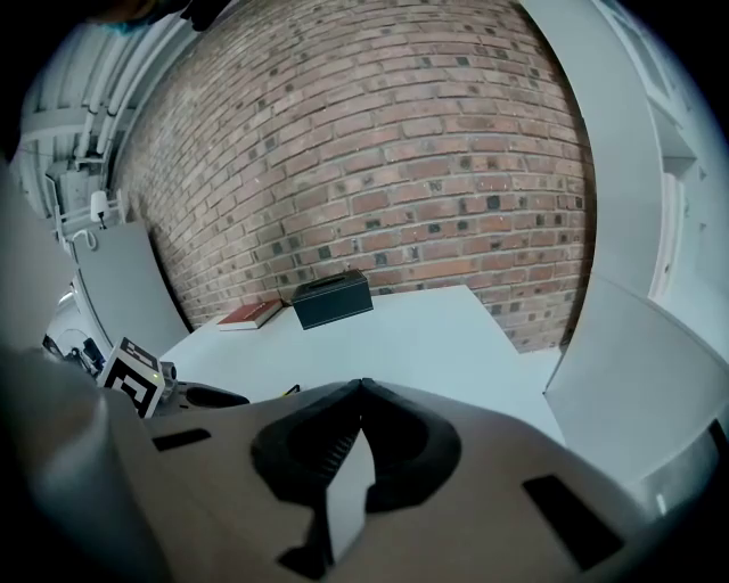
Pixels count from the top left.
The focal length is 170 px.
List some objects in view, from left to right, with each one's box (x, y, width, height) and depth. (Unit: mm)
1. red book: [218, 299, 64, 31], 546 mm
2. black box: [292, 270, 80, 59], 430 mm

